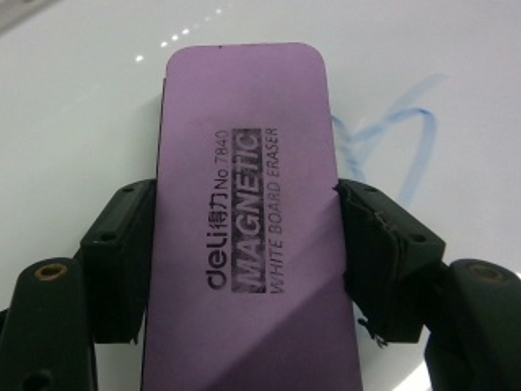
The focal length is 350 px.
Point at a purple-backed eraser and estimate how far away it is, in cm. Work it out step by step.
Pixel: (251, 329)
Opposite edges: (157, 217), (339, 217)
Apparent span = 339 − 157 = 182 px
True span ≈ 4.4 cm
Depth = focal length × true span / apparent span = 350 × 4.4 / 182 = 8.5 cm
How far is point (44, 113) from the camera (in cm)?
14.4
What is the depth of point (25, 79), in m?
0.151
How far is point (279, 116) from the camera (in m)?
0.094
